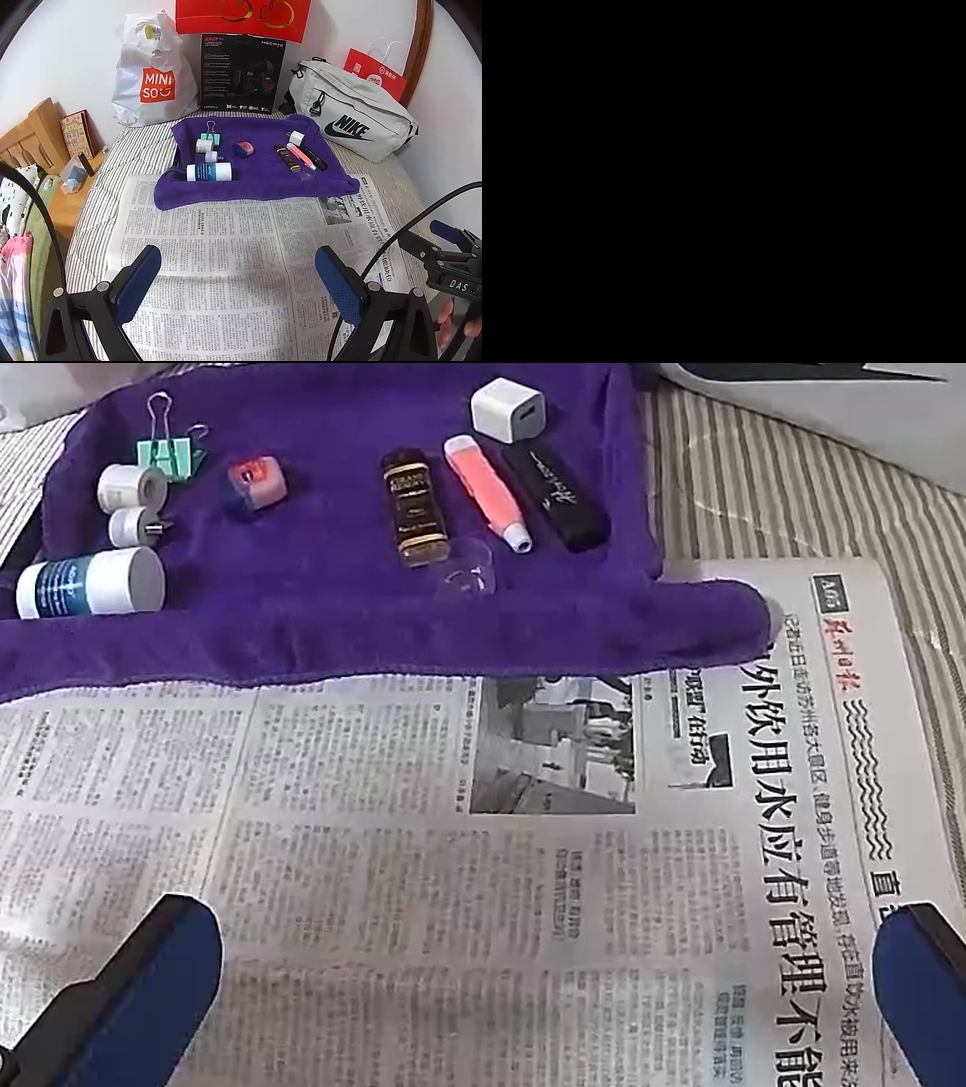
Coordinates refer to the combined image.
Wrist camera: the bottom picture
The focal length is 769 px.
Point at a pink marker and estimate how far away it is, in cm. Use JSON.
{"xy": [486, 493], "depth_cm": 35.6}
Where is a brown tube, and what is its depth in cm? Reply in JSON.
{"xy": [415, 507], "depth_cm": 35.6}
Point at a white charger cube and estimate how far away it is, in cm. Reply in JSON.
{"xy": [510, 410], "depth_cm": 37.5}
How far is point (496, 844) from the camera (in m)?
0.269
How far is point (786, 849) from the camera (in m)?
0.259
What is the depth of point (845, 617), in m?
0.309
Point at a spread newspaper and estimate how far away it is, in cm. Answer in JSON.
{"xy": [408, 959], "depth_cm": 24.3}
